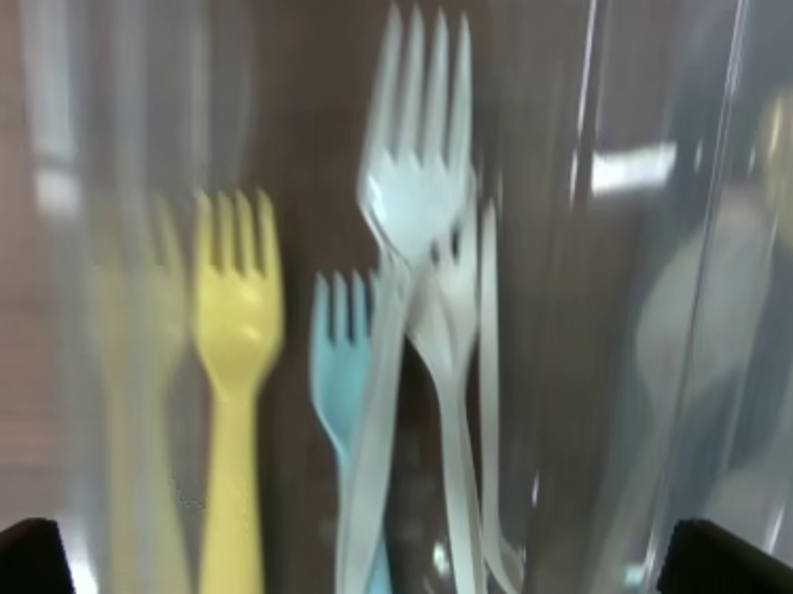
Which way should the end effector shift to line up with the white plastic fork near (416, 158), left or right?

Easy: right.

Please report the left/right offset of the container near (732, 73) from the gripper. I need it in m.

0.109 m right.

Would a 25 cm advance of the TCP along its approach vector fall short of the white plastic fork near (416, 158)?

No

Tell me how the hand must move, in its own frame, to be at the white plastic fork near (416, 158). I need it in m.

Move 0.014 m right, 0.023 m up and 0.131 m forward.

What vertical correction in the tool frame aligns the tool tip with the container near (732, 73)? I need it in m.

The gripper's vertical error to the container near (732, 73), expressed in its own frame, is 0.046 m up.

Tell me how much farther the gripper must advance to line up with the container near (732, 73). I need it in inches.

I'd say 5.7 in.

